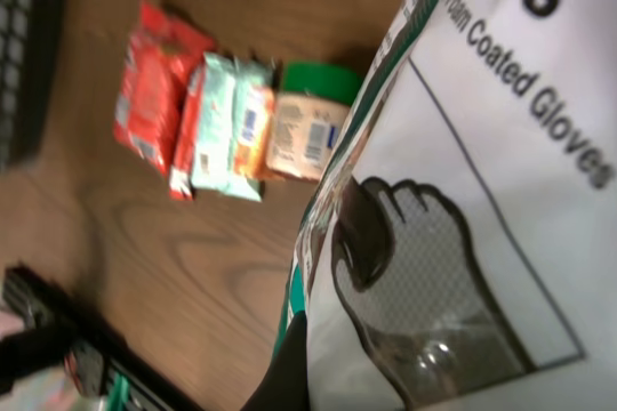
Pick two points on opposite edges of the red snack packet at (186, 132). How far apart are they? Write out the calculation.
Physical size ≈ 13.4 cm
Edge pixels: (179, 199), (192, 75)
Size in the image = √((192 − 179)² + (199 − 75)²) = 125 px
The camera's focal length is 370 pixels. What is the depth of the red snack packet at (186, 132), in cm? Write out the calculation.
Distance = focal length × physical size / size in the image = 370 × 13.4 / 125 = 39.7 cm
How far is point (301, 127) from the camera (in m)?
0.26
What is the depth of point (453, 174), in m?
0.07
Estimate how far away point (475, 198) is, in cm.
6.6
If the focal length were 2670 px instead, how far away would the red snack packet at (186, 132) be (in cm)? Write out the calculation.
Distance = focal length × physical size / size in the image = 2670 × 13.4 / 125 = 286.2 cm
